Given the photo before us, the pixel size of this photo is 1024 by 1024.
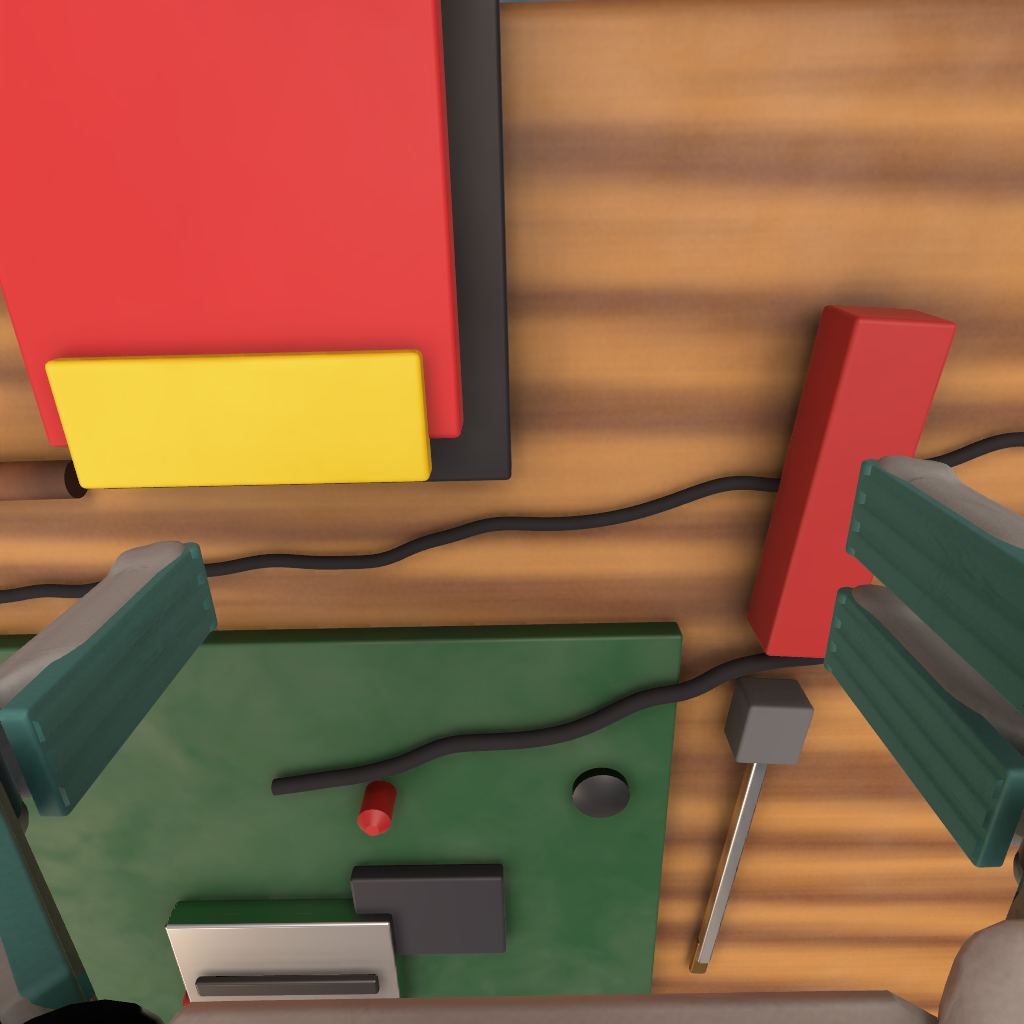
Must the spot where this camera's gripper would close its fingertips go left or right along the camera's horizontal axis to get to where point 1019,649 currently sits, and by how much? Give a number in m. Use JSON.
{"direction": "right", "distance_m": 0.061}

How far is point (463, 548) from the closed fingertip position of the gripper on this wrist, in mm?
172

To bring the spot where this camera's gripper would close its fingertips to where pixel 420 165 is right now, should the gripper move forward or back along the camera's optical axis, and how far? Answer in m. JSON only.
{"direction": "forward", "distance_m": 0.051}

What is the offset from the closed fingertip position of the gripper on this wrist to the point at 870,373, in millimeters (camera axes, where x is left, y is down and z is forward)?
(-121, -60, 102)

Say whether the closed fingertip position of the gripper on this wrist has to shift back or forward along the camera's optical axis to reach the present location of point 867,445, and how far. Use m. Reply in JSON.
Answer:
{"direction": "forward", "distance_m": 0.114}

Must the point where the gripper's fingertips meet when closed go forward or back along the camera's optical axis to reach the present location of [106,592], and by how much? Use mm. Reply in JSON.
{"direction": "back", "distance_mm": 22}

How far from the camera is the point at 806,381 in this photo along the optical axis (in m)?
0.259

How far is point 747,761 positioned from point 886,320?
0.205 metres

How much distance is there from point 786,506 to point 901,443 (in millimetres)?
47

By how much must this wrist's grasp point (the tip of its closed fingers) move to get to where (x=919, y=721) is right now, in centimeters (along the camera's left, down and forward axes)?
(-6.2, 2.1, -2.4)

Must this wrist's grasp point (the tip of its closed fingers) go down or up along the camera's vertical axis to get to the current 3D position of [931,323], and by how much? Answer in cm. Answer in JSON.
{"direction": "up", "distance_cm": 7.5}

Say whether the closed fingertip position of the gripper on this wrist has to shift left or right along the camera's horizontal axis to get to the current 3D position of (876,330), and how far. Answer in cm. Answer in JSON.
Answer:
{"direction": "right", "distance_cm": 12.0}

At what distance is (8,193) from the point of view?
184mm

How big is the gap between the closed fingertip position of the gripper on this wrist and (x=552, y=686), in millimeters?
197

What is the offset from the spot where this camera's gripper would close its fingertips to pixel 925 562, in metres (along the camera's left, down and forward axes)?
(-0.060, -0.005, -0.028)

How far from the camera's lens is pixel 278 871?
36.2cm

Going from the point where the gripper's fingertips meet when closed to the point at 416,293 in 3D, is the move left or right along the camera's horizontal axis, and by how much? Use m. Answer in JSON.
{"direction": "left", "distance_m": 0.030}

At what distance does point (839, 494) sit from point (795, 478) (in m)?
0.018

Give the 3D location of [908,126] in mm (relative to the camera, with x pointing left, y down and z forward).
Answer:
(-137, -134, 235)

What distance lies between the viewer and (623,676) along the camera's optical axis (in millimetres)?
311
